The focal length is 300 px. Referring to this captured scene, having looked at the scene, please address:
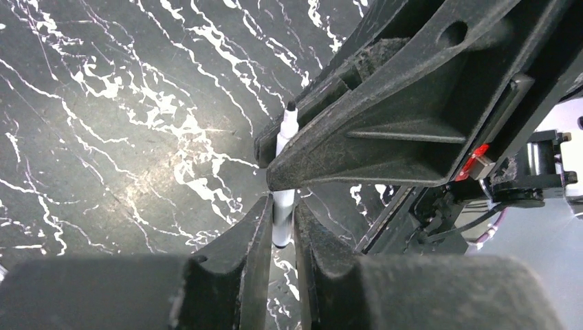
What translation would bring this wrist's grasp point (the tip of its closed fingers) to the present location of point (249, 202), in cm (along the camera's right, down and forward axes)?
(-3.8, 2.0, 18.0)

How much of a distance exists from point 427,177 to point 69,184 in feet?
0.958

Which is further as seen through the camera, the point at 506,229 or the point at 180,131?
the point at 506,229

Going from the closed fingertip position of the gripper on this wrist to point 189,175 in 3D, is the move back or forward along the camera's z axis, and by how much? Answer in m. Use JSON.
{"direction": "forward", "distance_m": 0.159}

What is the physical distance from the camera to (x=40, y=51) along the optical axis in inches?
10.90

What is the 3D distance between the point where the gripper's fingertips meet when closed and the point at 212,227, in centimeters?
18.0

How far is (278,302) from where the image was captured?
1.047ft

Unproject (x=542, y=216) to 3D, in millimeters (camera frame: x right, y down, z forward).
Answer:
(473, 91, 542)

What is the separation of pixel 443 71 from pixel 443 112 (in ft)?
0.067

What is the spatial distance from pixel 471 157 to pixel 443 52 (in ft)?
0.176

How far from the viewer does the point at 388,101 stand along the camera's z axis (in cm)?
10.8

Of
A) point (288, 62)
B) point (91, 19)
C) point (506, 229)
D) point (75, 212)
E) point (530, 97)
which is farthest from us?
point (506, 229)

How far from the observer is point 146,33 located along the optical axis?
320 millimetres

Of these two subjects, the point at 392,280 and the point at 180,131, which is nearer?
the point at 392,280

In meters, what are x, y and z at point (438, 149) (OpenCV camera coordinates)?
(0.066, -0.008, 0.129)

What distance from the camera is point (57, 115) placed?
27.2 cm

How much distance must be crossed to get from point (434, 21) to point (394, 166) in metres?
0.060

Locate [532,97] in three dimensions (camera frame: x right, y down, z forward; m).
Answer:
(0.091, -0.026, 0.109)

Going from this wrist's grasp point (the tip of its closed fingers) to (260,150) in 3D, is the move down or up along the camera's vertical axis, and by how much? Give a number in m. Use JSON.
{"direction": "up", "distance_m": 0.026}

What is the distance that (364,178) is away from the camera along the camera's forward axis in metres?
0.127

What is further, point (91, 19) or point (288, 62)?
point (288, 62)

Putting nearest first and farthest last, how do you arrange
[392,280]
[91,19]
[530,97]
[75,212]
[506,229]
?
[392,280] → [530,97] → [75,212] → [91,19] → [506,229]

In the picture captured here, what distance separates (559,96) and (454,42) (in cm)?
5.0

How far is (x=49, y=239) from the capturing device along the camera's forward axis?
0.252 m

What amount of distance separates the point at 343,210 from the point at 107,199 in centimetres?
26.0

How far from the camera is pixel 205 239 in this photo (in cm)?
30.3

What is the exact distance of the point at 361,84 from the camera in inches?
4.14
